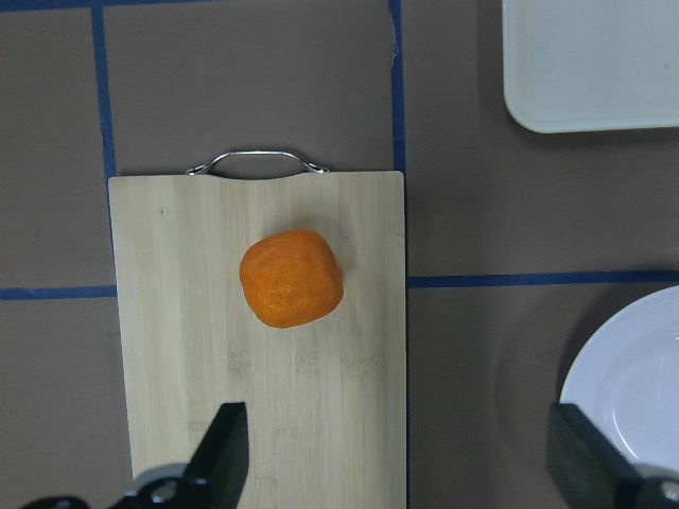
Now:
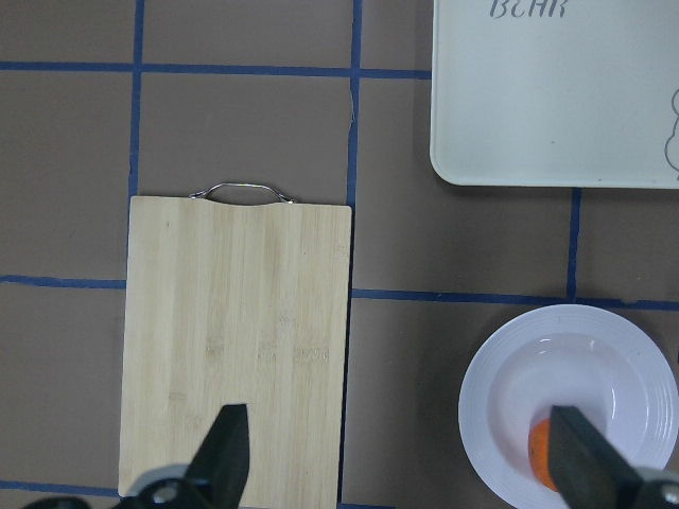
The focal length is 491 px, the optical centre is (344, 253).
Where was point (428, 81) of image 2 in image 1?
out of view
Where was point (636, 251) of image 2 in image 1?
out of view
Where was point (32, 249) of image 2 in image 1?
out of view
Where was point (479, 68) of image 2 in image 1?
out of view
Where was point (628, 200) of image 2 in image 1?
out of view
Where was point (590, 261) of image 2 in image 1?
out of view
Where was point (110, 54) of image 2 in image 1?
out of view
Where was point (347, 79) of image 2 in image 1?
out of view
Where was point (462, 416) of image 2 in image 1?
hidden
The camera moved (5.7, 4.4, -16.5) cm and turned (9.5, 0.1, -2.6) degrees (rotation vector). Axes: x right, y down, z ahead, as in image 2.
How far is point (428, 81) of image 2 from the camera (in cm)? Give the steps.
Same point in image 1: out of view, so can't triangulate
Depth by eye ~ 53.1 cm
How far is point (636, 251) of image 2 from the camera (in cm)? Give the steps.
Same point in image 1: out of view, so can't triangulate
Depth by eye ~ 52.6 cm
